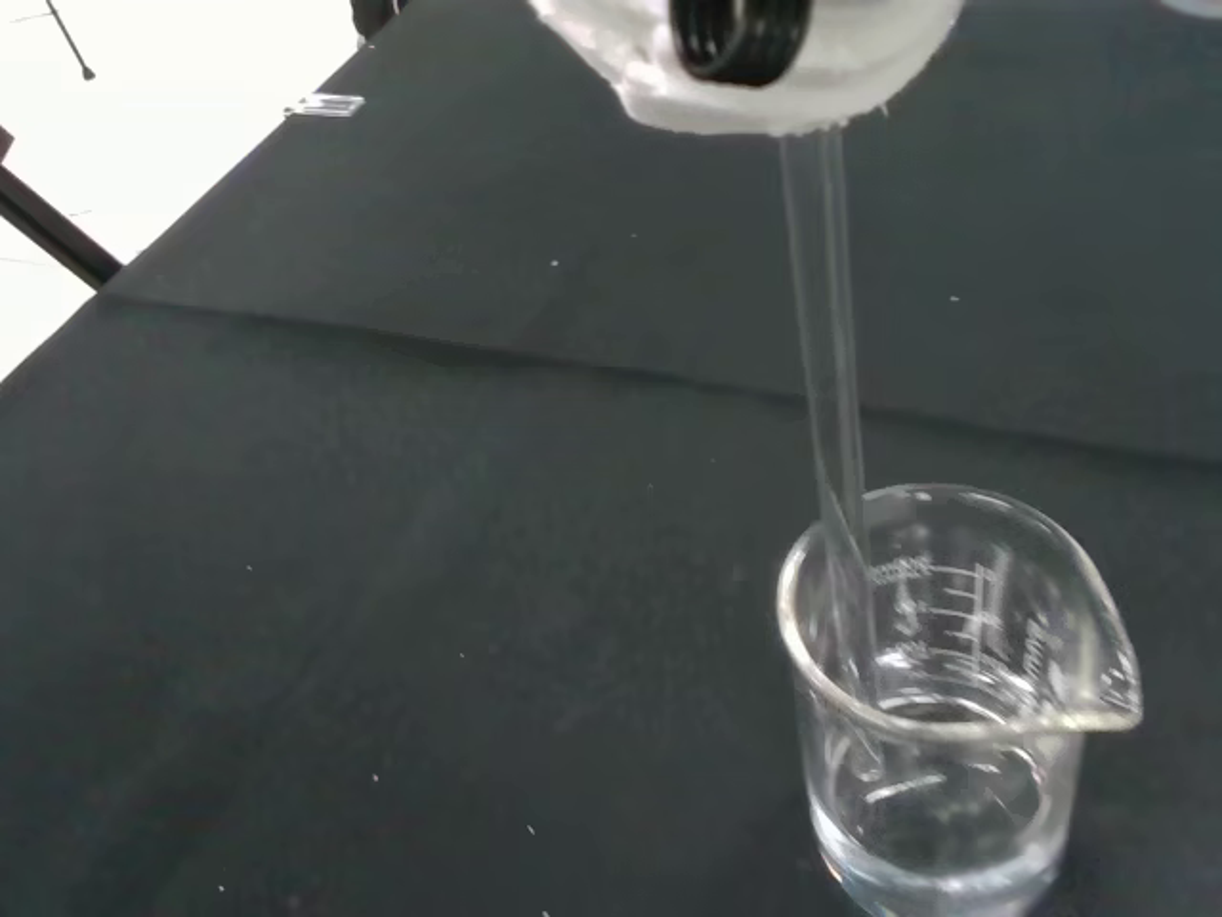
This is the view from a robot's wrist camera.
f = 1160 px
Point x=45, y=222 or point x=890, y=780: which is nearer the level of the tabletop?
point x=45, y=222
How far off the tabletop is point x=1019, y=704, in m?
~0.033 m
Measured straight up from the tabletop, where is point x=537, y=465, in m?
~0.000 m
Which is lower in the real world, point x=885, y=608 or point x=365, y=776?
point x=365, y=776
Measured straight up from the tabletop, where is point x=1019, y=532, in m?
~0.091 m
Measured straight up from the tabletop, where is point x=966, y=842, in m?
~0.032 m
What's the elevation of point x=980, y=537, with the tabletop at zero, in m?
~0.085 m
